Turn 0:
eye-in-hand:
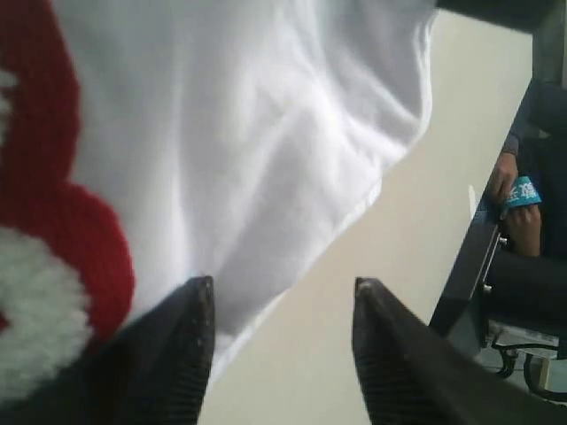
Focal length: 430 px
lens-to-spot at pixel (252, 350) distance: 17.6 centimeters
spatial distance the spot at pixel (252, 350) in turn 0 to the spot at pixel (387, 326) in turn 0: 9.5 centimeters
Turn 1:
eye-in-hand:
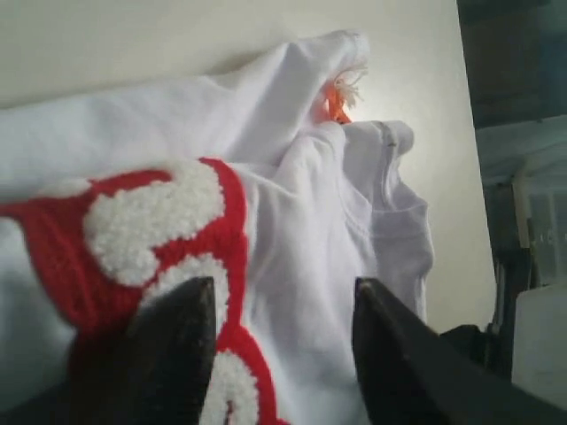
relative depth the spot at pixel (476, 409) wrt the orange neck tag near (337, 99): -18.8 centimeters
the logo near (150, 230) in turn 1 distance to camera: 10.1 centimeters
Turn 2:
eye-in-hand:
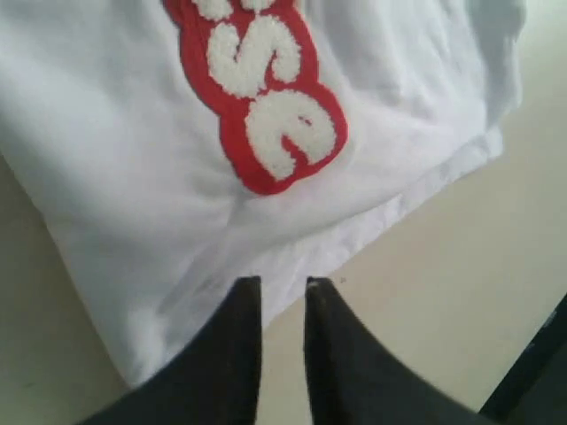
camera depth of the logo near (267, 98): 19.7 centimeters
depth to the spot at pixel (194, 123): 18.3 centimeters
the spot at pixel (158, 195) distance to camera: 17.3 centimeters
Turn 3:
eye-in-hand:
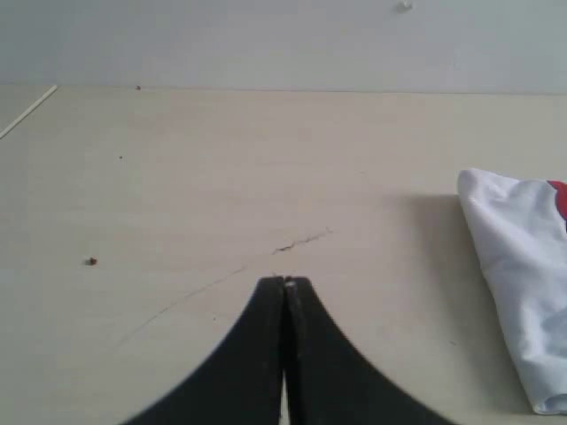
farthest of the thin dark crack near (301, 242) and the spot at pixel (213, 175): The spot at pixel (213, 175)
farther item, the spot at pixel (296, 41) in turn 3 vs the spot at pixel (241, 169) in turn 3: The spot at pixel (296, 41) in turn 3
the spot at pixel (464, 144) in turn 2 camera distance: 29.0 centimeters
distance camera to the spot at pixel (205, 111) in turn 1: 16.1 centimeters
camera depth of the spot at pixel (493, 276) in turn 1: 79.3 centimeters
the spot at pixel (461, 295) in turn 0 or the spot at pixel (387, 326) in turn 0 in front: The spot at pixel (387, 326) in turn 0
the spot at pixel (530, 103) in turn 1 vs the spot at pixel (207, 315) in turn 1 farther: The spot at pixel (530, 103) in turn 1
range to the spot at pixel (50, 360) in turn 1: 8.5 centimeters
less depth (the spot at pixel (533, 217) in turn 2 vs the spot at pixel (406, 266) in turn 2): The spot at pixel (406, 266) in turn 2
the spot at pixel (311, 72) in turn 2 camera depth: 21.2 centimeters
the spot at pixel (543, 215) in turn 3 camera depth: 38.1 centimeters
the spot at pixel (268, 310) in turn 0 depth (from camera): 18.1 centimeters
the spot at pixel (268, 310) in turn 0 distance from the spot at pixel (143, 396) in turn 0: 11.4 centimeters
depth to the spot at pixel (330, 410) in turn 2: 7.6 centimeters
